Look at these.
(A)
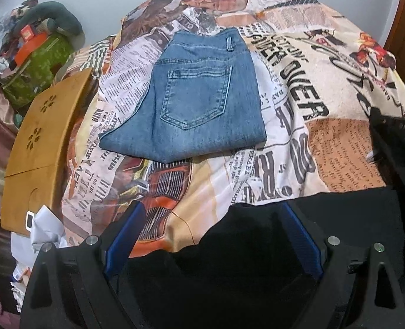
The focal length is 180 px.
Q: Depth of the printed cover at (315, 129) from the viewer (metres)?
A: 0.186
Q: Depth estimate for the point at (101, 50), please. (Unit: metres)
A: 0.558
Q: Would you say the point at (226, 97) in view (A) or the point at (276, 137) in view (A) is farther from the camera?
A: point at (226, 97) in view (A)
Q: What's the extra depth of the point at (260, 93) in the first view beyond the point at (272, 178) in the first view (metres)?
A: 0.076
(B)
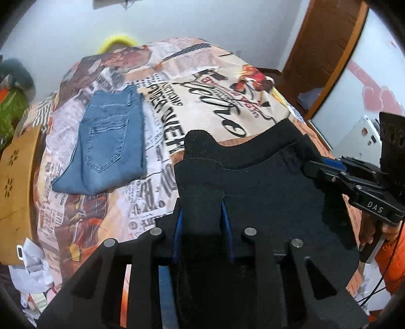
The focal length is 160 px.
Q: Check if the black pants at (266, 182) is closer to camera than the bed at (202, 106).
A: yes
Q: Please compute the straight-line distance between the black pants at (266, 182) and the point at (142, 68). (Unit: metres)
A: 0.543
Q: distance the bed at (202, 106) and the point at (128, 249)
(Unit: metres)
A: 0.325
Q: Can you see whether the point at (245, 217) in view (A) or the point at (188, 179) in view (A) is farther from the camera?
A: point at (188, 179) in view (A)
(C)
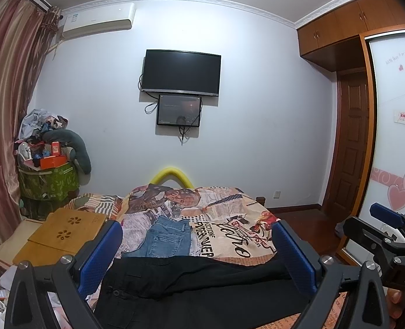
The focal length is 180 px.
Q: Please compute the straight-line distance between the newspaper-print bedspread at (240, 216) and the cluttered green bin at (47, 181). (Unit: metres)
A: 1.540
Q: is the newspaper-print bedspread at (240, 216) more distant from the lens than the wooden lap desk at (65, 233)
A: yes
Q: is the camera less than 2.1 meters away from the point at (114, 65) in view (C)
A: yes
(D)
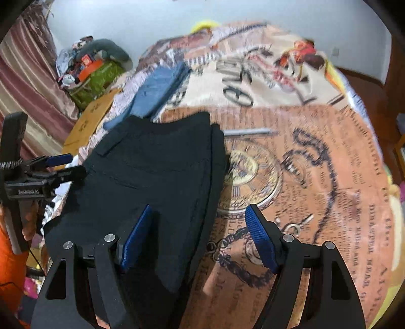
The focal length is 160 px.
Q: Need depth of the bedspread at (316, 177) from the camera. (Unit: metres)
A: 0.175
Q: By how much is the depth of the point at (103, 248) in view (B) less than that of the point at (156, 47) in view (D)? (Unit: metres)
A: 0.516
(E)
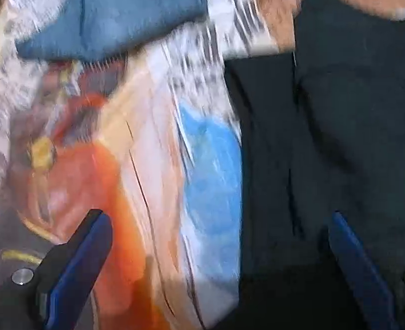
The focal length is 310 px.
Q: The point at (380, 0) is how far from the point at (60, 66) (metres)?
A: 0.398
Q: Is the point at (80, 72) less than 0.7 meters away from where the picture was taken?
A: yes
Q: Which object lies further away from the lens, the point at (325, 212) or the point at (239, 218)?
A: point at (239, 218)
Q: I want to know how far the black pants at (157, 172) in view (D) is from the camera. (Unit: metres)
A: 0.169
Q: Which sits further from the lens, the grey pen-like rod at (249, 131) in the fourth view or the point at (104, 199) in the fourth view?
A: grey pen-like rod at (249, 131) in the fourth view
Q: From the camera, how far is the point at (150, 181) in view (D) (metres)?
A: 0.164
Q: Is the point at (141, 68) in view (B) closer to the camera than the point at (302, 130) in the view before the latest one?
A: no
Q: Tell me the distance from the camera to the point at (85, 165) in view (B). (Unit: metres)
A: 0.281
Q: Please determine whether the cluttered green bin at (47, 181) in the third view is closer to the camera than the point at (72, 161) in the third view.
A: yes
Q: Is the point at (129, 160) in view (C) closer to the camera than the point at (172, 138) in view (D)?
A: no
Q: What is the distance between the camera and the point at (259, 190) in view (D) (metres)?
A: 0.166
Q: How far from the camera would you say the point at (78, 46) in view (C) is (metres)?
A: 1.286
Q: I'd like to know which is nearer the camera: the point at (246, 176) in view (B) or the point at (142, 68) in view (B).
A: point at (246, 176) in view (B)
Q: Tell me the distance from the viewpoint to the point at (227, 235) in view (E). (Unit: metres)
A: 0.171
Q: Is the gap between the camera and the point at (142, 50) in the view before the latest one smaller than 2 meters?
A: yes
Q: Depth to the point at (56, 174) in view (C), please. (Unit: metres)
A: 1.136
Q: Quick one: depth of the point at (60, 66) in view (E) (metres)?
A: 0.329
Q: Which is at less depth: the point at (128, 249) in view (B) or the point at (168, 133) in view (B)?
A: point at (128, 249) in view (B)
